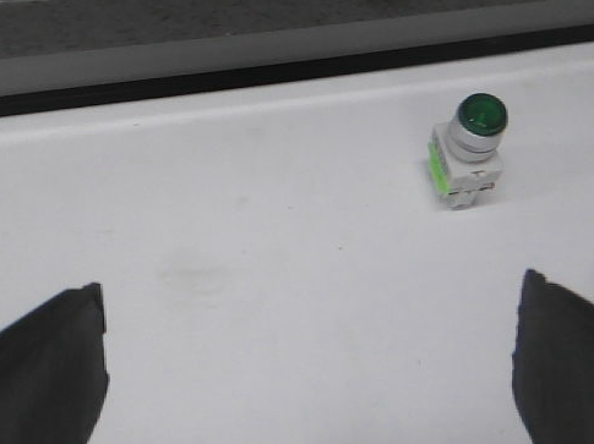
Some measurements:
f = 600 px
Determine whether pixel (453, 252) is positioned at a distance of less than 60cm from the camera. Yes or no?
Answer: yes
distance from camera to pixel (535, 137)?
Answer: ~39.2cm
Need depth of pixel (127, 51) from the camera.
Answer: ~35.8cm
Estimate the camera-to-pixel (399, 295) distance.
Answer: ~34.3cm
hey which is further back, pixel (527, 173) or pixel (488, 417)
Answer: pixel (527, 173)
